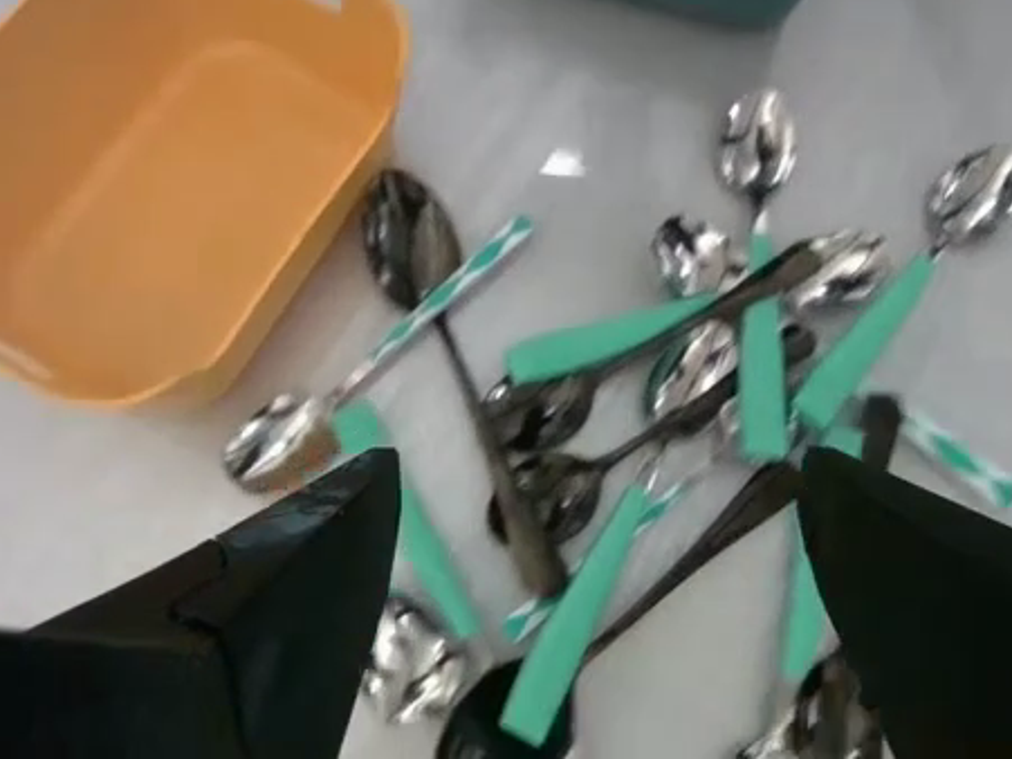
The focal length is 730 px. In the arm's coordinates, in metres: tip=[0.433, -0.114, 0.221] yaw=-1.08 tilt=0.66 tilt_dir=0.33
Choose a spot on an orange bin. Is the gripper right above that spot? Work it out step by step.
Orange bin: at (95, 216)
Where the gripper would land: (494, 551)
Error right in the image ≈ -0.192 m
Error up in the image ≈ 0.155 m
Image right, in the arm's axes = (cos(yaw), sin(yaw)) = (cos(-1.08), sin(-1.08)) = (0.471, -0.882)
Image up, in the arm's axes = (-sin(yaw), cos(yaw)) = (0.882, 0.471)
Move = error right × image right + error up × image up = -0.192 × (0.471, -0.882) + 0.155 × (0.882, 0.471) = (0.046, 0.242) m
Goal = tip + move = (0.433, -0.114) + (0.046, 0.242) = (0.479, 0.128) m
Length of the move = √(0.046² + 0.242²) = 0.246 m
Lined up (within 0.02 m)? 0.246 ≥ 0.02, so no
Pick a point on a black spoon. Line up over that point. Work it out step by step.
Black spoon: at (409, 230)
Where the gripper would land: (494, 551)
Error right in the image ≈ -0.042 m
Error up in the image ≈ 0.143 m
Image right, in the arm's axes = (cos(yaw), sin(yaw)) = (cos(-1.08), sin(-1.08)) = (0.471, -0.882)
Image up, in the arm's axes = (-sin(yaw), cos(yaw)) = (0.882, 0.471)
Move = error right × image right + error up × image up = -0.042 × (0.471, -0.882) + 0.143 × (0.882, 0.471) = (0.106, 0.104) m
Goal = tip + move = (0.433, -0.114) + (0.106, 0.104) = (0.539, -0.010) m
Length of the move = √(0.106² + 0.104²) = 0.148 m
Already lined up (within 0.02 m)? 0.148 ≥ 0.02, so no
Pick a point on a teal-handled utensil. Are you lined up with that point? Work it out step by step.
Teal-handled utensil: at (977, 194)
Where the gripper would land: (494, 551)
Error right in the image ≈ 0.240 m
Error up in the image ≈ 0.172 m
Image right, in the arm's axes = (cos(yaw), sin(yaw)) = (cos(-1.08), sin(-1.08)) = (0.471, -0.882)
Image up, in the arm's axes = (-sin(yaw), cos(yaw)) = (0.882, 0.471)
Move = error right × image right + error up × image up = 0.240 × (0.471, -0.882) + 0.172 × (0.882, 0.471) = (0.265, -0.131) m
Goal = tip + move = (0.433, -0.114) + (0.265, -0.131) = (0.698, -0.245) m
Length of the move = √(0.265² + (-0.131)²) = 0.296 m
Lined up (within 0.02 m)? 0.296 ≥ 0.02, so no
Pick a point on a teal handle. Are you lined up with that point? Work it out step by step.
Teal handle: at (831, 385)
Where the gripper would land: (494, 551)
Error right in the image ≈ 0.146 m
Error up in the image ≈ 0.069 m
Image right, in the arm's axes = (cos(yaw), sin(yaw)) = (cos(-1.08), sin(-1.08)) = (0.471, -0.882)
Image up, in the arm's axes = (-sin(yaw), cos(yaw)) = (0.882, 0.471)
Move = error right × image right + error up × image up = 0.146 × (0.471, -0.882) + 0.069 × (0.882, 0.471) = (0.130, -0.096) m
Goal = tip + move = (0.433, -0.114) + (0.130, -0.096) = (0.563, -0.210) m
Length of the move = √(0.130² + (-0.096)²) = 0.162 m
Lined up (within 0.02 m)? 0.162 ≥ 0.02, so no
